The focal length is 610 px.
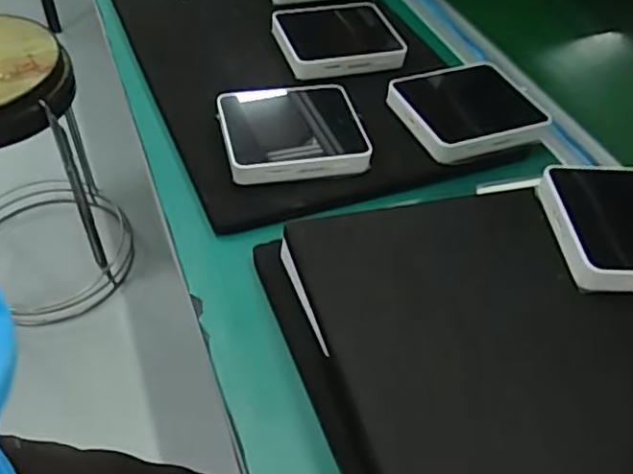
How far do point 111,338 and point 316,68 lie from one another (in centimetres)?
89.6

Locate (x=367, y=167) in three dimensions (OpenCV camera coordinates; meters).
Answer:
(0.035, -0.049, 0.428)

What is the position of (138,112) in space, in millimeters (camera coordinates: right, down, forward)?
(-140, -98, 467)

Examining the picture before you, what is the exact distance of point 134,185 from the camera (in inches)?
54.15

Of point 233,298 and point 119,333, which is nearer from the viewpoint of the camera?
point 233,298

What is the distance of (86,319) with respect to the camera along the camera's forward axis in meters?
1.213

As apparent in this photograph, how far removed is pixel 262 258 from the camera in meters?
0.376

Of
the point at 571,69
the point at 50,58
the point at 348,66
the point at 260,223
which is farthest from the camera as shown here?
the point at 50,58

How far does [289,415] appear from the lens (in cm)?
31.6

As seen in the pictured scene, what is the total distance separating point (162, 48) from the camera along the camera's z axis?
0.544m

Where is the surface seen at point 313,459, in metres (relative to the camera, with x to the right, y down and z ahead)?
(-0.002, 0.110, 0.300)

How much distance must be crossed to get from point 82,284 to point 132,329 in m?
0.137

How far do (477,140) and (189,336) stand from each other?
0.925 metres

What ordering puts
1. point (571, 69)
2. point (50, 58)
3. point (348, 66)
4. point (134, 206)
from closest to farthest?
point (348, 66) → point (571, 69) → point (50, 58) → point (134, 206)

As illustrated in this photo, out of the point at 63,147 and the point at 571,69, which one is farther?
the point at 63,147

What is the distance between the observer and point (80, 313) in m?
1.210

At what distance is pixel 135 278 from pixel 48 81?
1.615ft

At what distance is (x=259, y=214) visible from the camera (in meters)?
0.400

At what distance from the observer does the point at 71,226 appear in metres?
1.192

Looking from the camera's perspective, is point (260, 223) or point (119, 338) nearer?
point (260, 223)

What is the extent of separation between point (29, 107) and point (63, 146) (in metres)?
0.098

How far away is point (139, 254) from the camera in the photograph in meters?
1.323

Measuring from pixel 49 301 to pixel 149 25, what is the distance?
2.590 feet
